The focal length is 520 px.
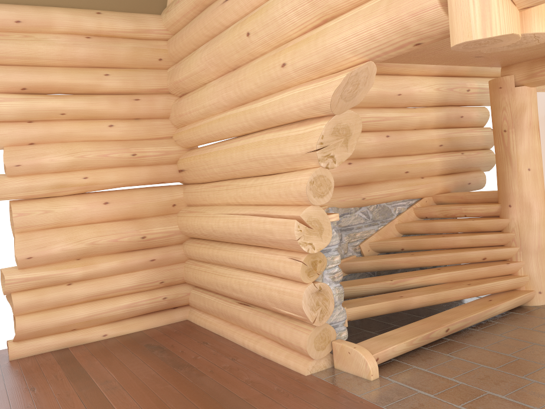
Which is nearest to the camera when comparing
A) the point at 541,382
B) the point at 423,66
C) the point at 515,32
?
the point at 515,32

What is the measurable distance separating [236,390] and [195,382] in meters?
0.53

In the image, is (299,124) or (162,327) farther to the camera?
(162,327)

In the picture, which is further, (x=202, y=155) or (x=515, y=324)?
(x=202, y=155)

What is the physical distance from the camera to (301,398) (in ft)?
14.9

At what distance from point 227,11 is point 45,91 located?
8.71 feet

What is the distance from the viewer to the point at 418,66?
7.41 m

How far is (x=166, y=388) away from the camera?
509 cm

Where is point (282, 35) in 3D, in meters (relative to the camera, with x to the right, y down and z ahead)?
(0.10, -1.60, 4.95)

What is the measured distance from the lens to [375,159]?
7.10 metres

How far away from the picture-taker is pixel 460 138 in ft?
25.8

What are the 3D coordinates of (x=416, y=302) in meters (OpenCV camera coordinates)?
(1.62, 1.10, 5.87)

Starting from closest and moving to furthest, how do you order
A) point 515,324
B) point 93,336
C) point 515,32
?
point 515,32 < point 515,324 < point 93,336

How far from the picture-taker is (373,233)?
7.17 m

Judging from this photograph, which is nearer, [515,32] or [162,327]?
[515,32]

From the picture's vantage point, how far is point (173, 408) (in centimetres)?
461

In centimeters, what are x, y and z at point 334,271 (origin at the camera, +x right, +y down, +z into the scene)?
(63, 68, 525)

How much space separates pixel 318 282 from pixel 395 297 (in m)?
1.30

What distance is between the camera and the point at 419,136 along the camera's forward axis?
748 cm

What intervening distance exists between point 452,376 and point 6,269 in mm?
5308

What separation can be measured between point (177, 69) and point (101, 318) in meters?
3.49

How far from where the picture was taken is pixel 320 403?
439 cm

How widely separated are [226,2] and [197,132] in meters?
1.74
